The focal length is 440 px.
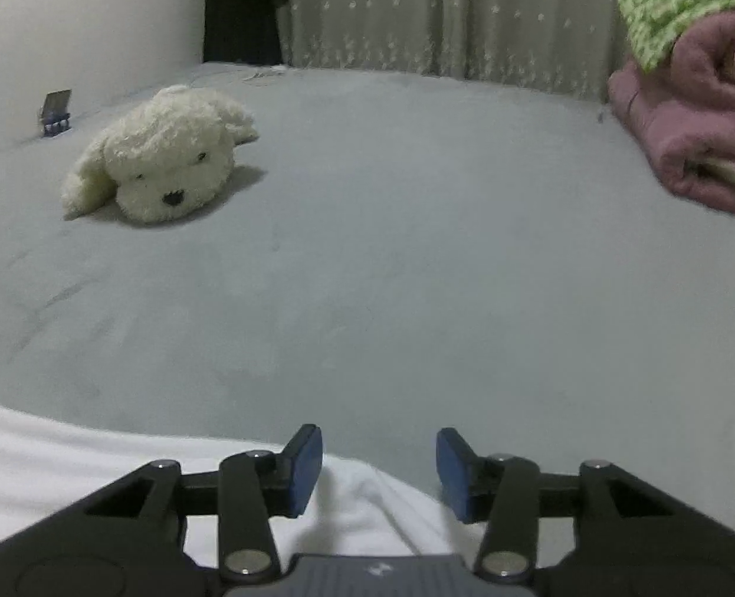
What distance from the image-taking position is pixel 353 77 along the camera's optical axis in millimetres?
1017

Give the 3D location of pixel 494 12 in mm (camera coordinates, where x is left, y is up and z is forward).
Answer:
(-538, 1260, 1566)

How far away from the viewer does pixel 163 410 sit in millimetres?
202

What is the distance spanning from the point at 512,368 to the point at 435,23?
2002mm

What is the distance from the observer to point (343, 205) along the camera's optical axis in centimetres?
38.8

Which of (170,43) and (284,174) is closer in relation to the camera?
(284,174)

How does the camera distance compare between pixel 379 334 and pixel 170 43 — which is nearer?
pixel 379 334

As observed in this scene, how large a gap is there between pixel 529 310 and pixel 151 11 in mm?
2103

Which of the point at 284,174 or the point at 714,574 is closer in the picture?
the point at 714,574

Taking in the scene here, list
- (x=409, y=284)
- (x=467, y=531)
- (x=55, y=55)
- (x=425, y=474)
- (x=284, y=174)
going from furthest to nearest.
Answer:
1. (x=55, y=55)
2. (x=284, y=174)
3. (x=409, y=284)
4. (x=425, y=474)
5. (x=467, y=531)

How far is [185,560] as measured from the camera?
51 millimetres

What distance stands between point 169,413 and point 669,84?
28.38 inches

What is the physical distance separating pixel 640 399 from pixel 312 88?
36.15 inches

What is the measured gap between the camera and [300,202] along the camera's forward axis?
15.51 inches

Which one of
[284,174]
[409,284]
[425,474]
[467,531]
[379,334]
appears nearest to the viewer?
[467,531]

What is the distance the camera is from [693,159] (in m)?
0.434

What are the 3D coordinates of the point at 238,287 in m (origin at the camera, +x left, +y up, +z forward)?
(0.087, 0.008, 0.287)

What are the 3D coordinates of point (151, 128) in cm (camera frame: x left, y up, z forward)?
(19.6, 15.8, 34.5)

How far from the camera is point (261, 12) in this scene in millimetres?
1899

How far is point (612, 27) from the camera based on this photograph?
1.402 meters

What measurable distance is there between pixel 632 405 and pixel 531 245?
0.165 metres

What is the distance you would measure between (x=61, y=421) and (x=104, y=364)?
1.82 inches

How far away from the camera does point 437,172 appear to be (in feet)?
1.496
